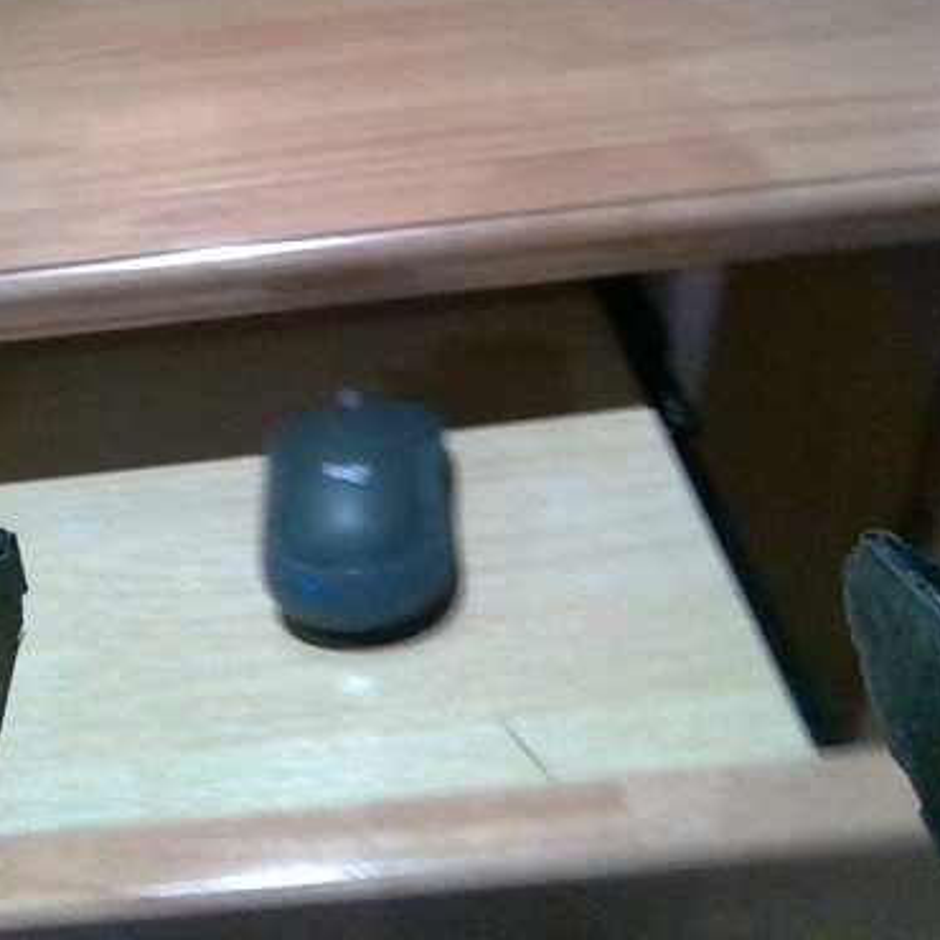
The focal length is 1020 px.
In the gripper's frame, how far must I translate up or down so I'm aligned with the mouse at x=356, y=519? down by 10.8 centimetres
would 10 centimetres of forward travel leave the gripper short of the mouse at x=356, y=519 yes
